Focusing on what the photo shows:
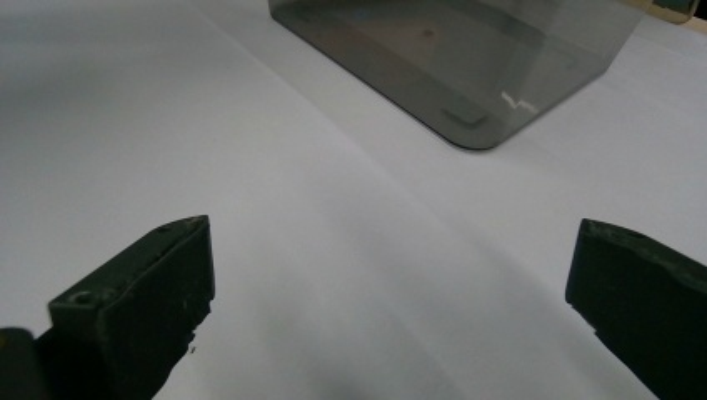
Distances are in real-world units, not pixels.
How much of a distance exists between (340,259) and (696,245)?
16.4cm

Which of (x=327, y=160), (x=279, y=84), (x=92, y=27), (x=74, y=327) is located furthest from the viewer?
(x=92, y=27)

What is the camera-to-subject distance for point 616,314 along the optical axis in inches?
2.97

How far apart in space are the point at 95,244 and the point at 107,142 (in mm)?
70

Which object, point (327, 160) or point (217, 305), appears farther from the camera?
point (327, 160)

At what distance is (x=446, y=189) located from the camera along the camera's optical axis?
18.4cm

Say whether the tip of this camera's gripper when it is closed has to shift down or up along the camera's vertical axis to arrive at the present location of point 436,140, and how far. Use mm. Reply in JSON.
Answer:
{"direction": "up", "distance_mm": 40}

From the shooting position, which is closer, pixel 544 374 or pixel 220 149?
pixel 544 374

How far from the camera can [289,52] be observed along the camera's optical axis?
263 millimetres

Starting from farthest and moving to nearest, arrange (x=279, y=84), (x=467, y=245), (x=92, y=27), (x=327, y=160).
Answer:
(x=92, y=27)
(x=279, y=84)
(x=327, y=160)
(x=467, y=245)

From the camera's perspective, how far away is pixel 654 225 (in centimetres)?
17.4

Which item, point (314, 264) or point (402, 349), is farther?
point (314, 264)

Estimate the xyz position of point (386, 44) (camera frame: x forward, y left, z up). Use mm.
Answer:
(270, -25, 116)

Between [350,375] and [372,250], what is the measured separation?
2.06 inches

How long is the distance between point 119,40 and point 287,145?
0.594 ft

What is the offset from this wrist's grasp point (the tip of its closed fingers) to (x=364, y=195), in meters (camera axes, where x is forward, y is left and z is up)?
(0.069, 0.003, 0.008)

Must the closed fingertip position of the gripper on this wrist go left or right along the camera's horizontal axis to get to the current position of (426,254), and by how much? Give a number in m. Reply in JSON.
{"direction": "right", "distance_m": 0.024}

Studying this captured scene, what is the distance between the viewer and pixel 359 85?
238mm

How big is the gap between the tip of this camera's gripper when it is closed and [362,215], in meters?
0.06

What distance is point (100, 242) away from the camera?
0.533ft

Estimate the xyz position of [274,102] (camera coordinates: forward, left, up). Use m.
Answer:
(0.226, 0.049, 0.061)

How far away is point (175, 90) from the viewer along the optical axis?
0.23 m

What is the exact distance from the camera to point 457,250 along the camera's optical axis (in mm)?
162

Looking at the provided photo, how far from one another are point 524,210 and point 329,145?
0.11m

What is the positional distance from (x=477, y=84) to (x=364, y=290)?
166 millimetres

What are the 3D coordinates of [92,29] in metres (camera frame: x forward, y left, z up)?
(0.283, 0.205, 0.134)

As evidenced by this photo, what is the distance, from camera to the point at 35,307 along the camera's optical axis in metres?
0.14
